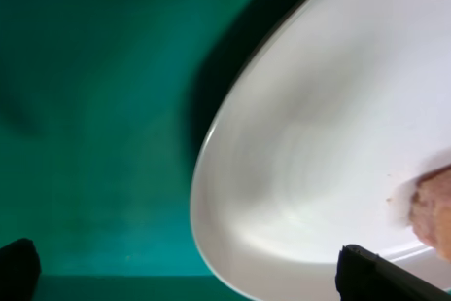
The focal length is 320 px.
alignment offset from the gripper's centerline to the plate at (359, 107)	right: 0.06 meters / up: 0.03 meters
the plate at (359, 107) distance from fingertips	0.08 meters
